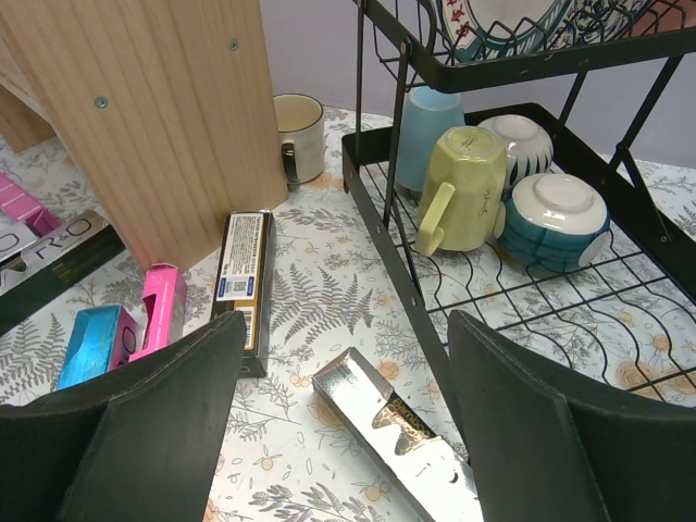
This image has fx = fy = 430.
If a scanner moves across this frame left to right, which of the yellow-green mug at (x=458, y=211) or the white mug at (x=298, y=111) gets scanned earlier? the white mug
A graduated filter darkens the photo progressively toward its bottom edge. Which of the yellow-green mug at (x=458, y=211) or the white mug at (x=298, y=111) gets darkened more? the yellow-green mug
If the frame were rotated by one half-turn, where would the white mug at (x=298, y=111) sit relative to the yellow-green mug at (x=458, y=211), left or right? right
